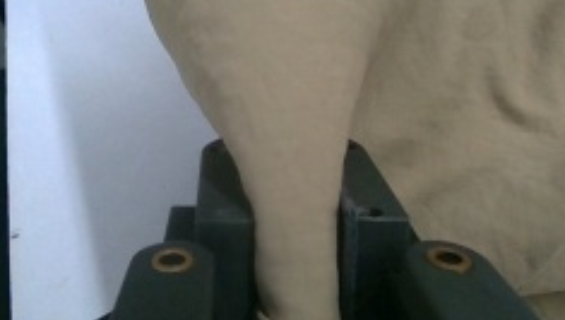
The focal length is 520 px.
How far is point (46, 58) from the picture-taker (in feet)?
0.686

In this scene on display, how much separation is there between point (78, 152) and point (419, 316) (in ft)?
0.502

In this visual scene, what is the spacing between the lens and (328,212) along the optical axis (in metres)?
0.082

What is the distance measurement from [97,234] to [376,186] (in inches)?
4.55

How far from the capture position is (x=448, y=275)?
0.231 ft

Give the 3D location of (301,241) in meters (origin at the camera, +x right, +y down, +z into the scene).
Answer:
(0.003, 0.012, 0.080)

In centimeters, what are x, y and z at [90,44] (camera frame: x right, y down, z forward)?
(-8.2, -5.0, 21.6)

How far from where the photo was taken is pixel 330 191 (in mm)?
83

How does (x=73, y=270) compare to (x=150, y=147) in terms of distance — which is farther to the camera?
(x=150, y=147)

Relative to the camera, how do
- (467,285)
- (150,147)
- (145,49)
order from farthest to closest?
(145,49)
(150,147)
(467,285)

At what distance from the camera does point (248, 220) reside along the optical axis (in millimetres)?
80

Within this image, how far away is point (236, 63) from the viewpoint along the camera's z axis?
8.3cm

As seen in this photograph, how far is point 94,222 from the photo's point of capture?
17.2 centimetres

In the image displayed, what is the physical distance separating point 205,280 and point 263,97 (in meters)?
0.030

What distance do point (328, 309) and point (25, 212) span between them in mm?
131

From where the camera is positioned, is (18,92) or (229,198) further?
(18,92)

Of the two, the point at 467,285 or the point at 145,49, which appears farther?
the point at 145,49

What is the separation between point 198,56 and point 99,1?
0.171 metres

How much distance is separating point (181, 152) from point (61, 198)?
45mm

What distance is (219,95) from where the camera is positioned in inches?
3.29

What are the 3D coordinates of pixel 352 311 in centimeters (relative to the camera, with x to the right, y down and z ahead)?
(1.0, 2.2, 7.9)

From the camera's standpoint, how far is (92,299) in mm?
158

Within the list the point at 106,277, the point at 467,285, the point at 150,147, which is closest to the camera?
the point at 467,285
